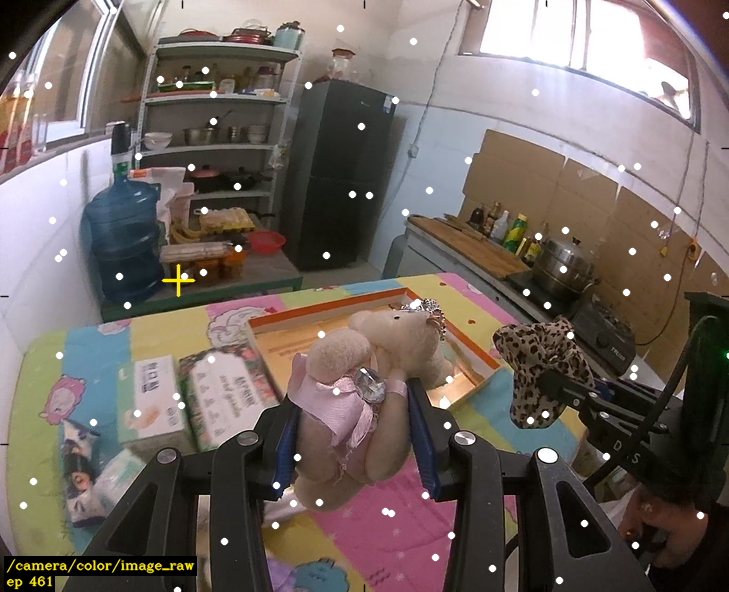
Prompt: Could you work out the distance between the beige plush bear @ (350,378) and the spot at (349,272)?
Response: 229.4 cm

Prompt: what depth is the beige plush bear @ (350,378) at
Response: 10.7 cm

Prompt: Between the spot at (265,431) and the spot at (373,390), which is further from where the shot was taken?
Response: the spot at (373,390)

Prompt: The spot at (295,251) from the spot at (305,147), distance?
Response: 79.7 cm

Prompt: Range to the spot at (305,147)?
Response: 173.2 cm

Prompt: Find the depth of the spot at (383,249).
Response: 238.0 cm

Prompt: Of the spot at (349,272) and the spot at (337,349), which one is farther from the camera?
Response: the spot at (349,272)

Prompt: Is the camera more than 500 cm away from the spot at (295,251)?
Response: no

